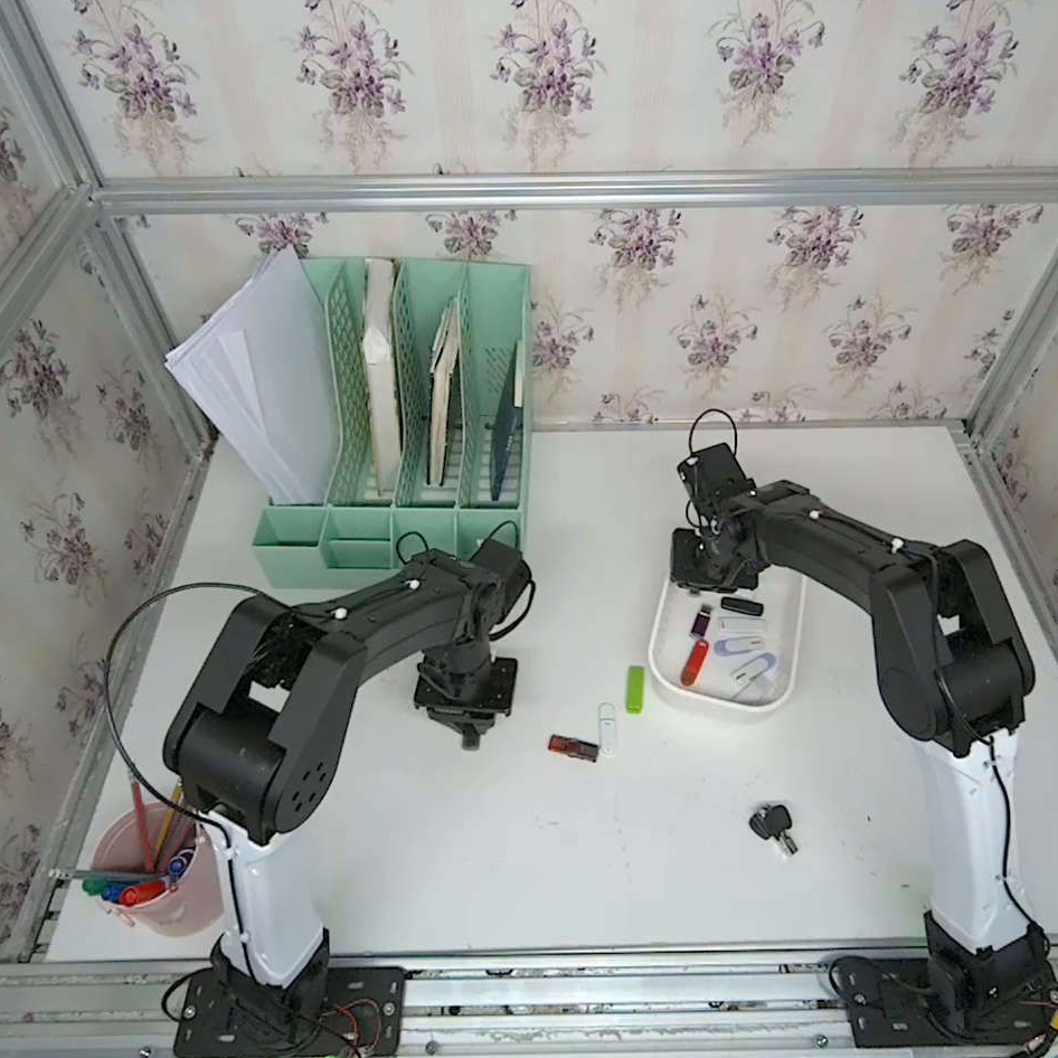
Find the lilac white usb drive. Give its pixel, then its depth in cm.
(765, 664), 97.1 cm
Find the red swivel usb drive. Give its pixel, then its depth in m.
(582, 749), 0.905 m
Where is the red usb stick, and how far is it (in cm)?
(690, 672), 96.0 cm
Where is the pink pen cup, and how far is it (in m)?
(157, 870), 0.773 m
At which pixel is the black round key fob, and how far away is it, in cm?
(772, 822), 83.0 cm
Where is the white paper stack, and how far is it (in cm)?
(266, 366), 96.2 cm
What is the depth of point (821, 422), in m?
1.278
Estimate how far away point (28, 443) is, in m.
0.897
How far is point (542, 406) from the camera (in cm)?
124.9
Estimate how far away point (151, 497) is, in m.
1.130
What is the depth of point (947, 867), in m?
0.647
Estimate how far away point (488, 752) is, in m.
0.912
